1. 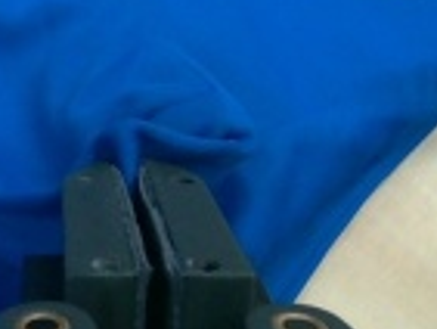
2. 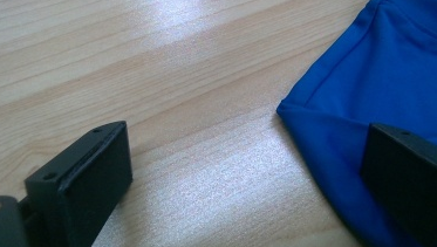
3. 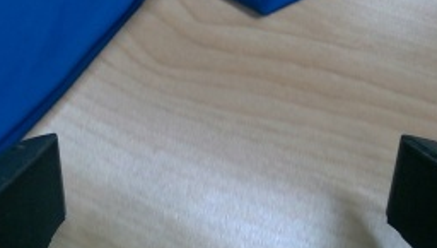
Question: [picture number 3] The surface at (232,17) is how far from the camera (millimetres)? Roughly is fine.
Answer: 148 millimeters.

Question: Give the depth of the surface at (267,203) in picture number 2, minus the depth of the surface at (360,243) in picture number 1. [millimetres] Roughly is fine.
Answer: -58 millimeters.

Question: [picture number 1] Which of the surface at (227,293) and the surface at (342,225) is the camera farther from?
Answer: The surface at (342,225).

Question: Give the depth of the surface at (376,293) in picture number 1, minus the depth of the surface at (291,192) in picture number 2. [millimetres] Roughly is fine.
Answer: 55 millimeters.

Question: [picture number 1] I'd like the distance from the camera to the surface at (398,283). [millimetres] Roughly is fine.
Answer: 154 millimeters.

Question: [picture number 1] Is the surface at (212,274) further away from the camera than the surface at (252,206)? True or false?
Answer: False.

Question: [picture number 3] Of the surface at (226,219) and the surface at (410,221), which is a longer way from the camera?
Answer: The surface at (226,219).

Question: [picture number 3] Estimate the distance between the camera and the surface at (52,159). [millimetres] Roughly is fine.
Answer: 81 millimeters.

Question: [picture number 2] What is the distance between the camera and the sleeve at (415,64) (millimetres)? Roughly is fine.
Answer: 120 millimeters.

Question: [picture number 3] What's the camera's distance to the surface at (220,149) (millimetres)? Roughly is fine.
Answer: 120 millimeters.

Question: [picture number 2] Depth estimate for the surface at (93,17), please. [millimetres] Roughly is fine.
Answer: 139 millimeters.

